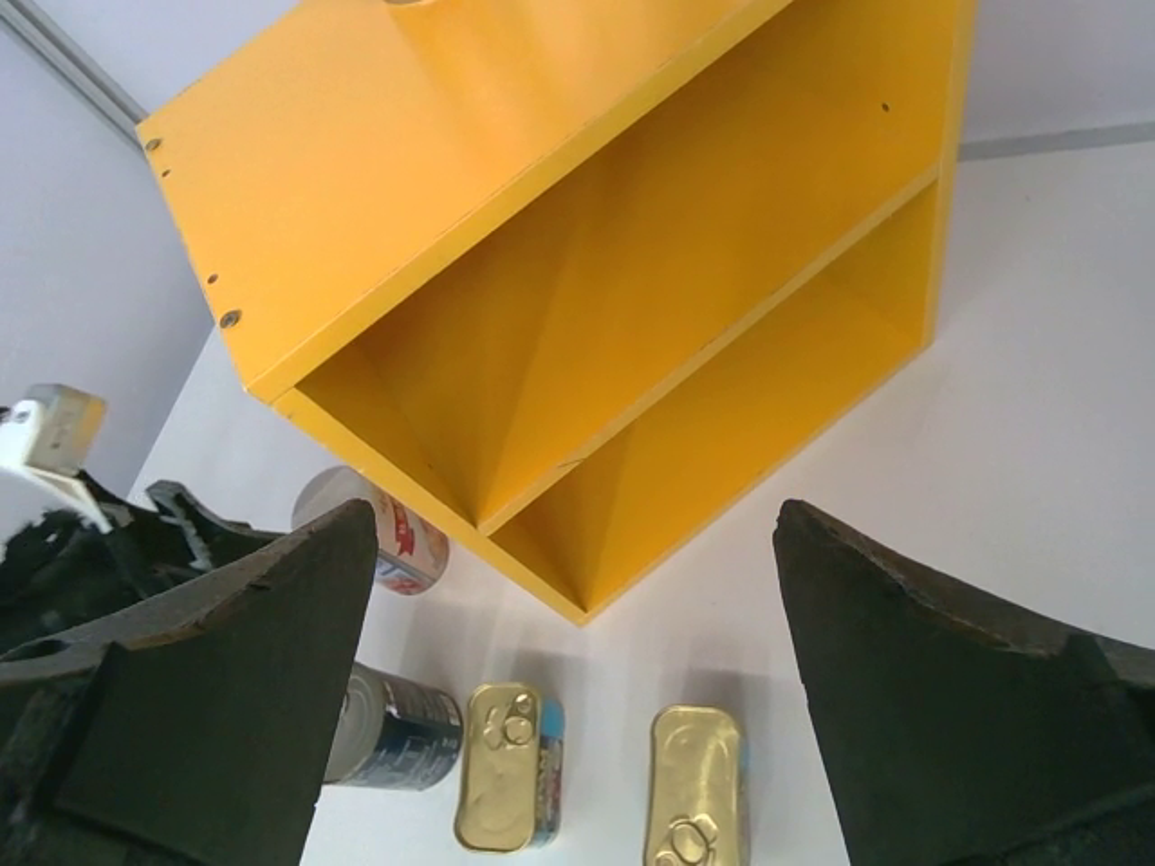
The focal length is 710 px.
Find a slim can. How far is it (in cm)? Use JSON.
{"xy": [515, 726], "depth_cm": 46.2}
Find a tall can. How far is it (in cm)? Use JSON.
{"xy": [399, 729], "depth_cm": 44.7}
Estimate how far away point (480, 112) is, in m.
0.273
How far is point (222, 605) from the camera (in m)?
0.090
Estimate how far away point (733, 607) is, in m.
0.499
